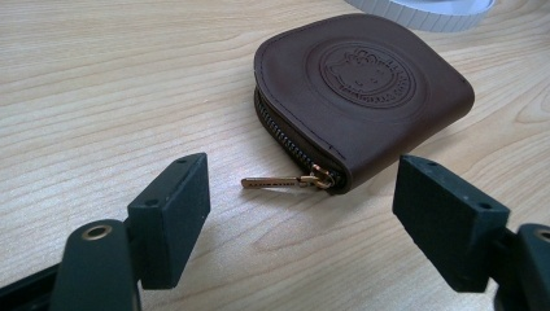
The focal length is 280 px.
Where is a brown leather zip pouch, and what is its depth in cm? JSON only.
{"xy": [359, 93], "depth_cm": 13.2}
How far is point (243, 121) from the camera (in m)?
0.146
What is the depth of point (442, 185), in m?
0.075
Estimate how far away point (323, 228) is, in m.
0.122
